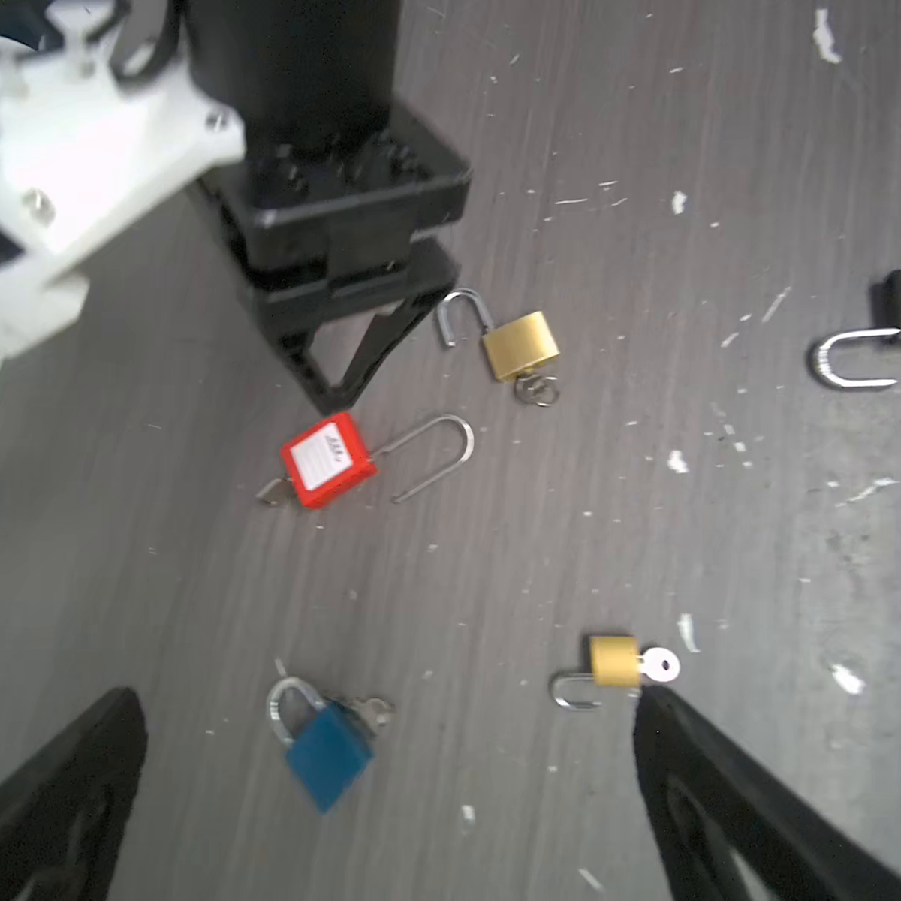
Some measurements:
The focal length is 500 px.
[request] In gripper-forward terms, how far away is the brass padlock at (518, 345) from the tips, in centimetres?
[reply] 21.1
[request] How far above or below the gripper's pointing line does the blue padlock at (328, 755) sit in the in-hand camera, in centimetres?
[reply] 17.4 down
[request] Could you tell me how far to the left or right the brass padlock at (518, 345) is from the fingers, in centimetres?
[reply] 7.9 right
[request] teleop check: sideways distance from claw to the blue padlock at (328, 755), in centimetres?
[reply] 2.7 left
